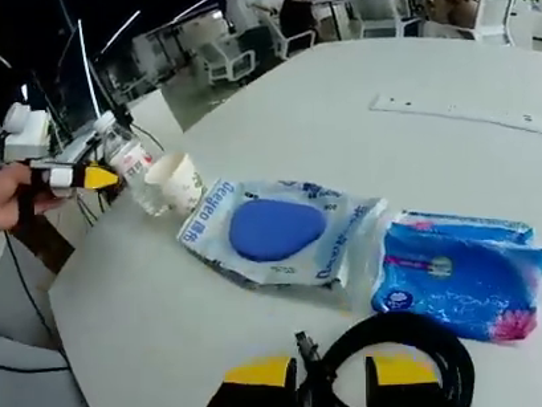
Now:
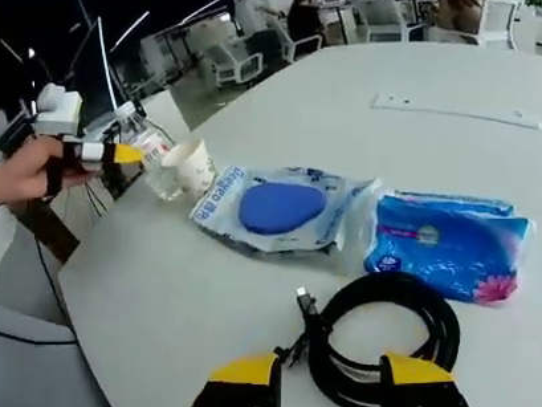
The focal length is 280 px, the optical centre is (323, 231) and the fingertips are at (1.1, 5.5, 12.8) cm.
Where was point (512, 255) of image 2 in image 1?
[532, 290]
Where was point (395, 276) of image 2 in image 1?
[406, 317]
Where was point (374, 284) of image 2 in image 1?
[382, 325]
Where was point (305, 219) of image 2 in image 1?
[303, 244]
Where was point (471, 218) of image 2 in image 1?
[488, 247]
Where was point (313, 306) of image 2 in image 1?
[315, 353]
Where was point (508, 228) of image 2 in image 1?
[529, 260]
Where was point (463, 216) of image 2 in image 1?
[480, 246]
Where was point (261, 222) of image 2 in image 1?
[254, 247]
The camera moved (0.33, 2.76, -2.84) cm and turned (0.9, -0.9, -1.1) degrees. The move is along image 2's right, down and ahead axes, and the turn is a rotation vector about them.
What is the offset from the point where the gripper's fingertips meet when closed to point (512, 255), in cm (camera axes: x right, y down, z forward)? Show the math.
In image 1: (532, 290)
Lens distortion: too large to triangulate
Depth by eye ≈ 18.3 cm
Right of the camera ≈ 14.8 cm
Down from the camera ≈ 1.8 cm
Offset = (right, down, depth) − fingertips = (14.8, 1.8, 18.3) − (1.1, 5.5, 12.8) = (13.7, -3.7, 5.5) cm
Would closing now pinch that exact spot? no
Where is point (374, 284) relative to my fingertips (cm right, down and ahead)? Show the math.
In image 1: (382, 325)
Lens distortion: too large to triangulate
Depth by eye ≈ 20.6 cm
Right of the camera = (x − centre x) × depth / focal length = (374 − 323) × 20.6 / 280 = 3.8 cm
Down from the camera = (y − centre y) × depth / focal length = (284 − 231) × 20.6 / 280 = 3.9 cm
Offset = (right, down, depth) − fingertips = (3.8, 3.9, 20.6) − (1.1, 5.5, 12.8) = (2.7, -1.6, 7.8) cm
Would closing now pinch that exact spot? no
